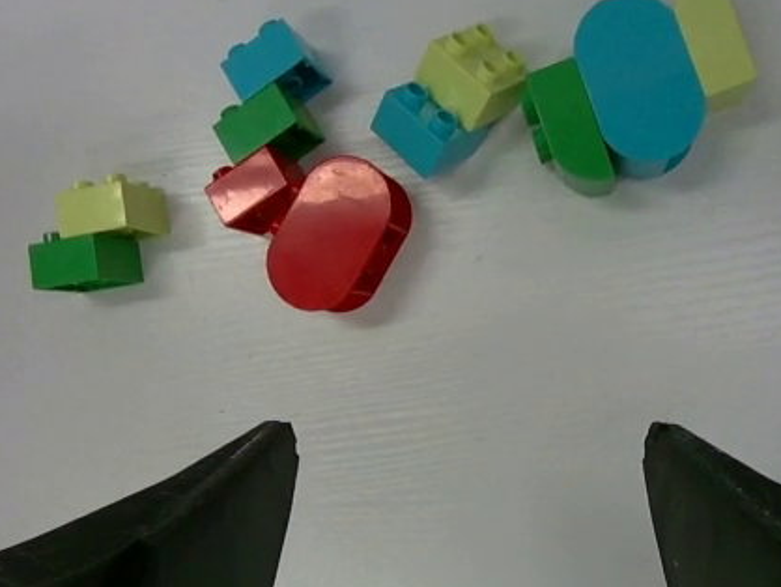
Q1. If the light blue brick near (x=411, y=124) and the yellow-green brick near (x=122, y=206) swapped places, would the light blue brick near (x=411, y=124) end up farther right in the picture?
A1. No

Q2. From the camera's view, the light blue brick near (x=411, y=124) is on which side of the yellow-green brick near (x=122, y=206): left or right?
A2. Right

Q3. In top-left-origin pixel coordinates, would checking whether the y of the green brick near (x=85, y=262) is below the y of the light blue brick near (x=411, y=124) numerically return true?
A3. No

